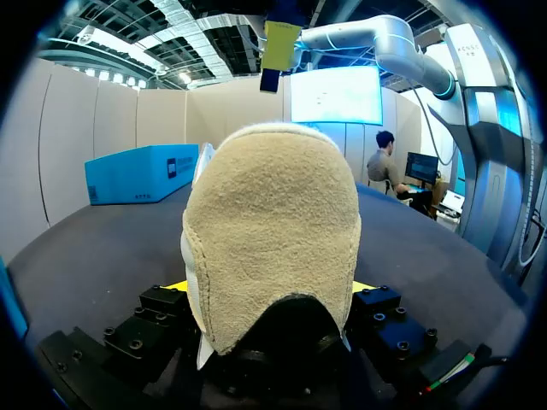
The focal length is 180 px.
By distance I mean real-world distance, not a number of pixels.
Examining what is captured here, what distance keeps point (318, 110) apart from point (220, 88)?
1.464 m

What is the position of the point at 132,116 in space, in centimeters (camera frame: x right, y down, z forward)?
(-189.4, -126.7, 167.2)

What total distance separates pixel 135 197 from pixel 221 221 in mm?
456

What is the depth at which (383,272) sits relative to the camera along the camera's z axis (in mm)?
161

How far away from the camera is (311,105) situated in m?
1.725

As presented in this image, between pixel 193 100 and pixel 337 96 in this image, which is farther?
pixel 193 100

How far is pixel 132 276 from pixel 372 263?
26.5 centimetres

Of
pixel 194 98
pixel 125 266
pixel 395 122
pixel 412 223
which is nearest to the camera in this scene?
pixel 125 266

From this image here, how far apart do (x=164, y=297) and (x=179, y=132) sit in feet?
9.602

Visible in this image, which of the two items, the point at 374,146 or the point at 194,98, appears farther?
the point at 194,98

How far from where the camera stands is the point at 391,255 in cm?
18.8

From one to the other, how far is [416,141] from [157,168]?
3085 millimetres

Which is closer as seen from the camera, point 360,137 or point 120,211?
point 120,211

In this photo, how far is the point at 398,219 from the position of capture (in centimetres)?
29.7

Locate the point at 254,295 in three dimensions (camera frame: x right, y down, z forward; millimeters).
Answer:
(-6, 29, 55)

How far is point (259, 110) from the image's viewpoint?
6.973ft

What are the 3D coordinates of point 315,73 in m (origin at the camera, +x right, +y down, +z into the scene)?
(0.488, -1.511, 1.540)

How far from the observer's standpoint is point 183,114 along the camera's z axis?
2.294 meters

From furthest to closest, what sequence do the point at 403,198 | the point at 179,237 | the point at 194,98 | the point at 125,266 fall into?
the point at 194,98 → the point at 403,198 → the point at 179,237 → the point at 125,266

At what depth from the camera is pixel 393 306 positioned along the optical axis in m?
0.063

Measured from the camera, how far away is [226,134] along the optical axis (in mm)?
2311

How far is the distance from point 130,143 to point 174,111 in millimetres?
835

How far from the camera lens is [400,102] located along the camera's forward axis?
5.715 ft
